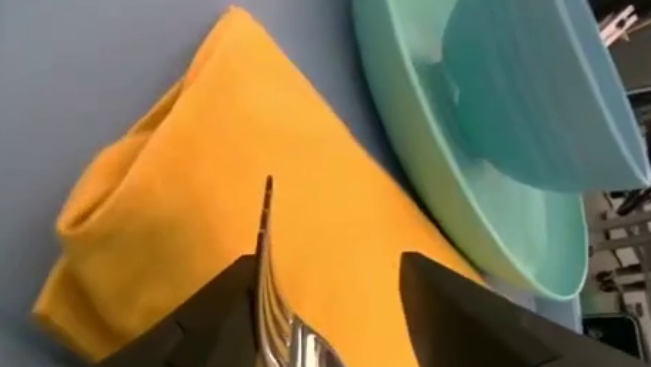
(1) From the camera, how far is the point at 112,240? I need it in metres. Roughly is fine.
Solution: The depth is 0.09 m.
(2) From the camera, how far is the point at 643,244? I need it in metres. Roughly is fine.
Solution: The depth is 3.29 m.
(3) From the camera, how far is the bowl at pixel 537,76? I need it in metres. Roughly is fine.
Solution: The depth is 0.21 m.
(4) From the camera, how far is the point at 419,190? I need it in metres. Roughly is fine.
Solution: The depth is 0.21 m.
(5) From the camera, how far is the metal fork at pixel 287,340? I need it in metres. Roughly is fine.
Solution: The depth is 0.11 m.
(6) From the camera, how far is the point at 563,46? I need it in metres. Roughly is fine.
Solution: The depth is 0.19 m.
